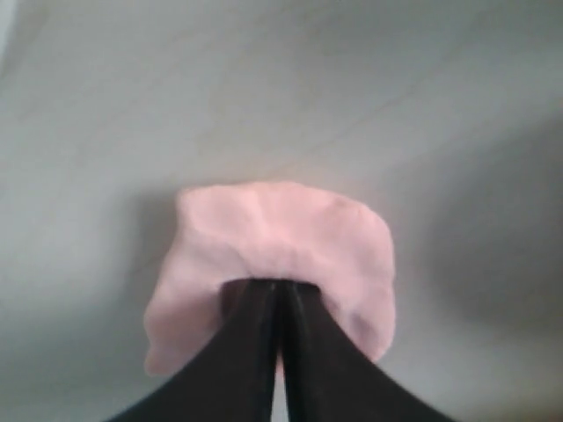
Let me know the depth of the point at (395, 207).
114 mm or so.
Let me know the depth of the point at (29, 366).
148 mm or so.
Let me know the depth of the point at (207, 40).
104 mm or so.
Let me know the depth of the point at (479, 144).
106 mm or so.
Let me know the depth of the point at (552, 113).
102 mm or so.
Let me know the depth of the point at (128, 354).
142 mm or so.
